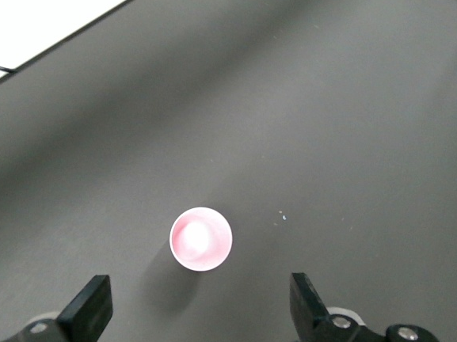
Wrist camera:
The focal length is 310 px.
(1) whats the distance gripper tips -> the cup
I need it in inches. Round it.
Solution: 9
